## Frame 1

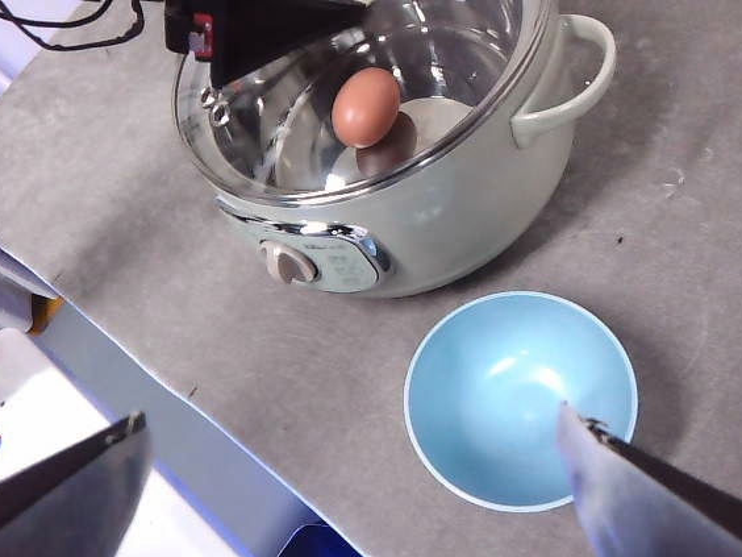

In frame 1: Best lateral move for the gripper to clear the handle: left.
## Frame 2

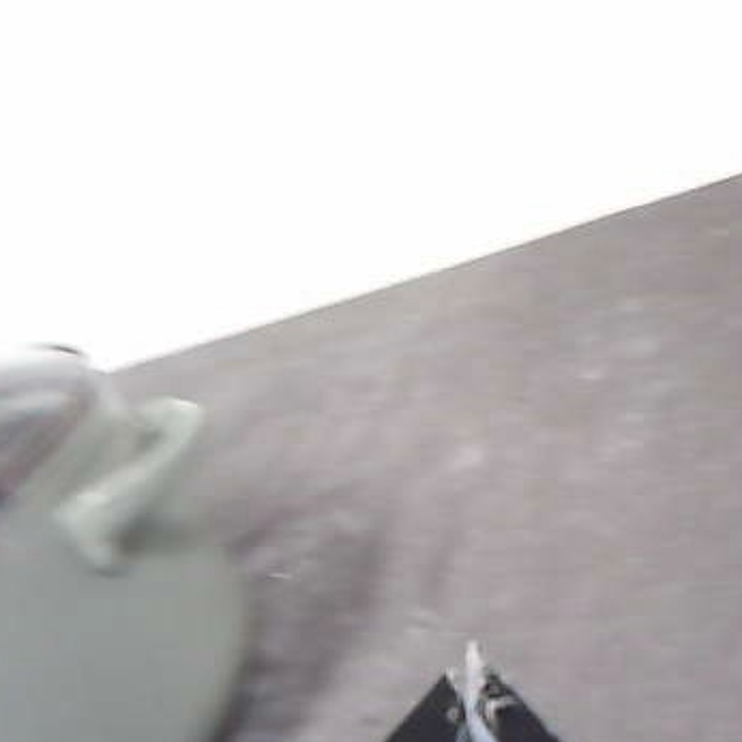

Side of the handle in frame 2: left.
